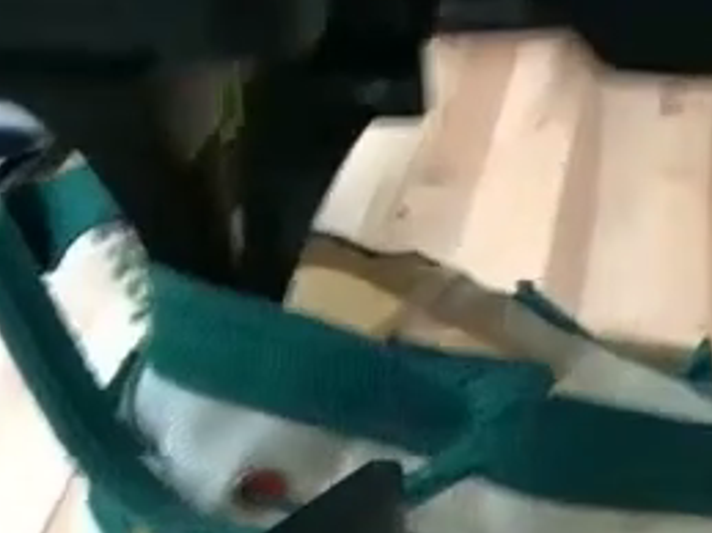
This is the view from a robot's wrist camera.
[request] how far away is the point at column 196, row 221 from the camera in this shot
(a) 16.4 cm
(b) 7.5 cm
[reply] (a)
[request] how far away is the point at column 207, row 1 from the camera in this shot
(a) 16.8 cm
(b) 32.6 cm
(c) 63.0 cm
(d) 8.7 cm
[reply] (d)
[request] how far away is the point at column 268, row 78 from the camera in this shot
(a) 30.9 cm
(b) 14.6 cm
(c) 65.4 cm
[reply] (b)
